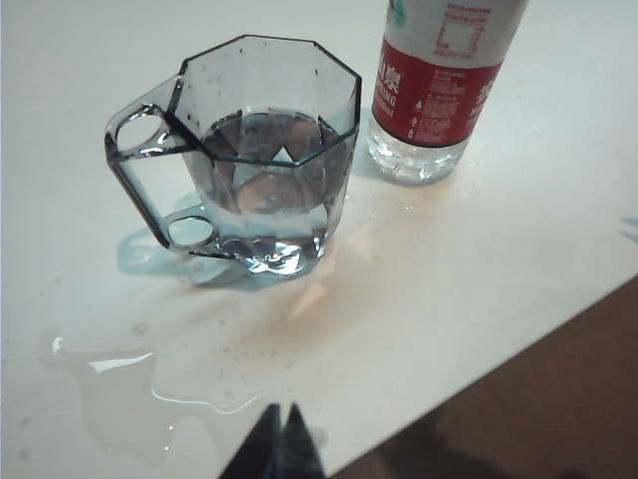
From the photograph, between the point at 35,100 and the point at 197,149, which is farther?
the point at 35,100

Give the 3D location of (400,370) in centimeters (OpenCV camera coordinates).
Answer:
(3.7, 6.6, 23.0)

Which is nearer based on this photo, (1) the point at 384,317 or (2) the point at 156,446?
(2) the point at 156,446

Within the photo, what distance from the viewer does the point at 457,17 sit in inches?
8.06

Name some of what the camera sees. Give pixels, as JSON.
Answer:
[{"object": "mug", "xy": [268, 160]}]

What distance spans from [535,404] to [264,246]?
15.6 cm

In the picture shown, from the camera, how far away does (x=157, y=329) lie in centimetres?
23.5

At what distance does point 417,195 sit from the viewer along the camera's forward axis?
0.294 metres

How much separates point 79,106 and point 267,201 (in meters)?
0.212

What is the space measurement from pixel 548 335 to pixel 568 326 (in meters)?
0.014

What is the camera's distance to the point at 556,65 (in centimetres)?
37.7

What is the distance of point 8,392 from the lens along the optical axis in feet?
0.702

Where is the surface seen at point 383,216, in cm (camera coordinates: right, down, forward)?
(3.5, -1.5, 28.3)

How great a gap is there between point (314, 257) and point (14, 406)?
16.0 centimetres

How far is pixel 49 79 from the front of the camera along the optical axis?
33.4cm

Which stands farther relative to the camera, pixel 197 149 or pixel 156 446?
pixel 156 446

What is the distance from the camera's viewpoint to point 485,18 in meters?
0.204

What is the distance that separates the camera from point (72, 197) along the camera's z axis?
278 mm
